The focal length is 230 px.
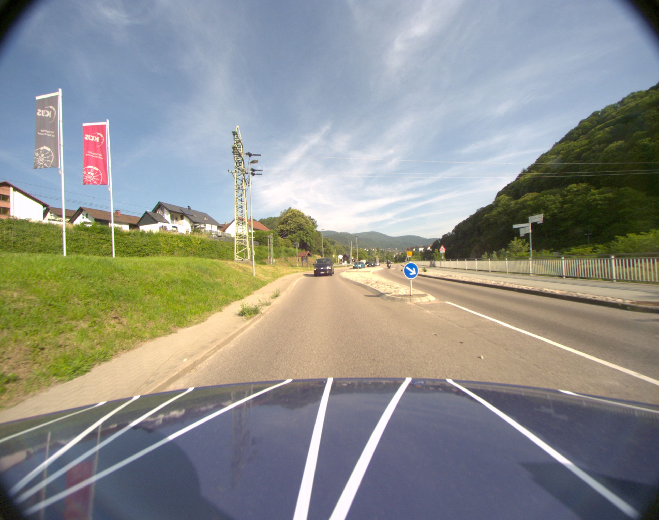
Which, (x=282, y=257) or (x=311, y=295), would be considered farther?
(x=282, y=257)

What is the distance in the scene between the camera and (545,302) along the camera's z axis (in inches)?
305

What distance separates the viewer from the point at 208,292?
8.58m

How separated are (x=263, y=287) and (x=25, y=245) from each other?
2488 cm

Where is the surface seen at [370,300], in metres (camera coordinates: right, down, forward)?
(1.58, 1.49, 9.16)

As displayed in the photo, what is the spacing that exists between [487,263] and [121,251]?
128ft

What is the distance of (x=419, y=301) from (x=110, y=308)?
8489 mm

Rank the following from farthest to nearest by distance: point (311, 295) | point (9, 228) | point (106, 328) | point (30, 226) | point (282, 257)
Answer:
point (282, 257), point (30, 226), point (9, 228), point (311, 295), point (106, 328)

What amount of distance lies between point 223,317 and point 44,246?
1125 inches

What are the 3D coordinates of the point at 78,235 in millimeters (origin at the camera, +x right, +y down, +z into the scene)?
(-28975, -3144, 26551)

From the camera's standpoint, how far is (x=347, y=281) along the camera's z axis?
1761 cm

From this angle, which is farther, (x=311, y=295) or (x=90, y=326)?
(x=311, y=295)

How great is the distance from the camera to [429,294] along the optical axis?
34.1 feet

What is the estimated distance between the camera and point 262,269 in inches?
873

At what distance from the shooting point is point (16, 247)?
2002 centimetres

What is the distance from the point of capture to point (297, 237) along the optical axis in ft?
251

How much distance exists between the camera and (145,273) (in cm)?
788

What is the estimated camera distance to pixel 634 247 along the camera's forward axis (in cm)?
4060

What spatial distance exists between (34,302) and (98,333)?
3.97ft

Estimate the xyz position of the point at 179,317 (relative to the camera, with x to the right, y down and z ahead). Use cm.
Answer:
(-399, 146, 611)

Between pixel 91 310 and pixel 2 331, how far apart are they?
1.26 m

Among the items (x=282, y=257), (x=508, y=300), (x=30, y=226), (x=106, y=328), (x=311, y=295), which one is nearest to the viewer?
(x=106, y=328)

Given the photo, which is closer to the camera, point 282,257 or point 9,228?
point 9,228
